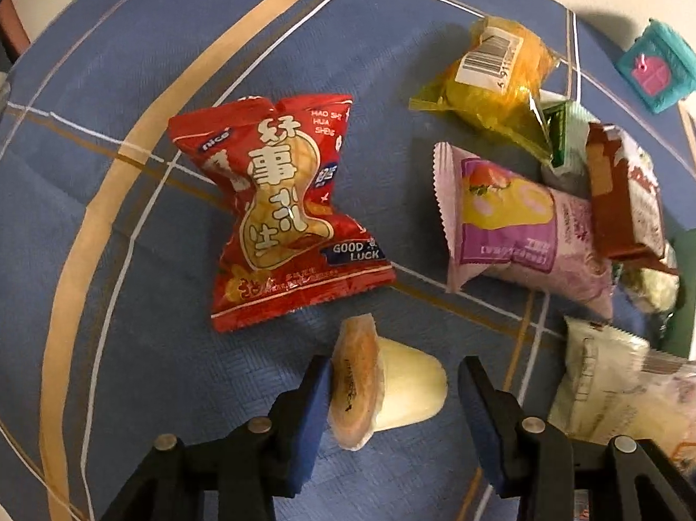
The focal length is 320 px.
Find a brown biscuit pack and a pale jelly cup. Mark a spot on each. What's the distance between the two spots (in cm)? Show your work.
Brown biscuit pack: at (626, 194), depth ≈ 11.3 cm
Pale jelly cup: at (394, 389), depth ≈ 10.2 cm
Difference in the image plane ≈ 12.8 cm
Depth difference = 11.3 - 10.2 = 1.1 cm
Straight-line distance = √(difference in the image plane² + depth difference²) = √(12.8² + 1.1²) = 12.8 cm
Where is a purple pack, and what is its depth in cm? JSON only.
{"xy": [516, 231], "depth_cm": 11.3}
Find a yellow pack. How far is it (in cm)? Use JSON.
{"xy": [494, 73], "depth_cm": 12.2}
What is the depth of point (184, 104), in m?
0.132
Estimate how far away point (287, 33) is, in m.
0.153
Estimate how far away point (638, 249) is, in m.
0.110
